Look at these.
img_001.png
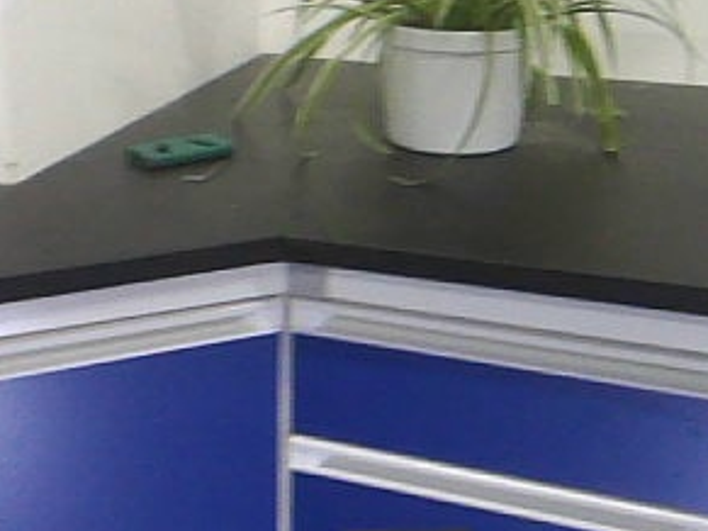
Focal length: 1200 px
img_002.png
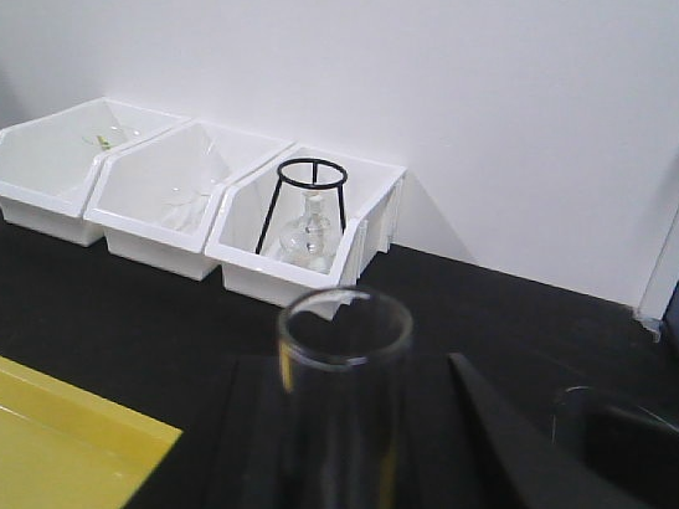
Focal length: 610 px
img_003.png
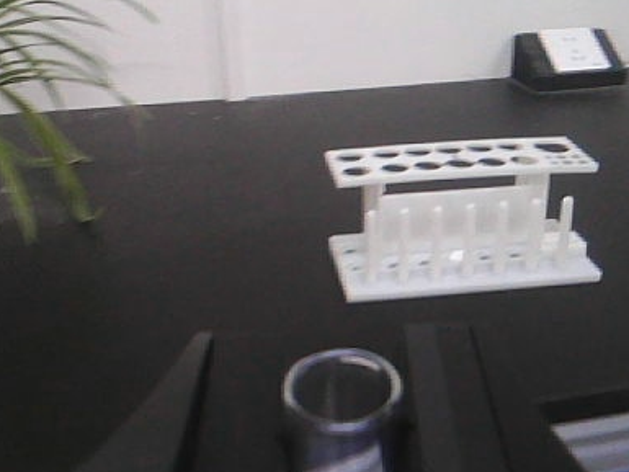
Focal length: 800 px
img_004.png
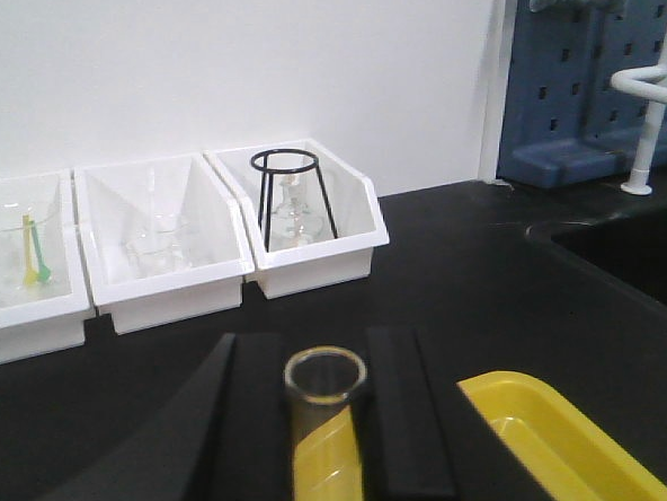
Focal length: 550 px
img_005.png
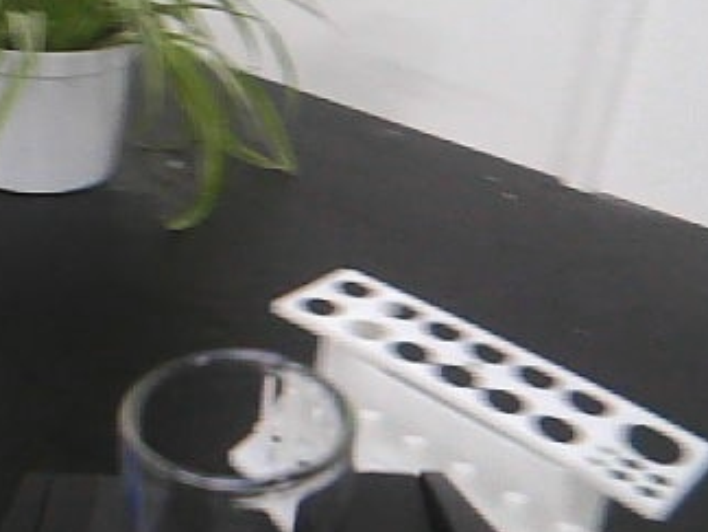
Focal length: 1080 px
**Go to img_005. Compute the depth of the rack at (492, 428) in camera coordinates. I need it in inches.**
approximately 21.6 in

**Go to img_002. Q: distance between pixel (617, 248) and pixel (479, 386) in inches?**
approximately 28.2 in

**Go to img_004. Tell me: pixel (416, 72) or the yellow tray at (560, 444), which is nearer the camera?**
the yellow tray at (560, 444)

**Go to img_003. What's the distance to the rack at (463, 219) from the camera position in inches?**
approximately 26.9 in

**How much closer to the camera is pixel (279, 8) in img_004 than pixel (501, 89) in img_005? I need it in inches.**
16.3 in

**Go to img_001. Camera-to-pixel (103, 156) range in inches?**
approximately 49.7 in

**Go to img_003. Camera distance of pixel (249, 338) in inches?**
approximately 23.8 in

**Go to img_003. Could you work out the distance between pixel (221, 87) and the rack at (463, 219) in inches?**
approximately 23.1 in

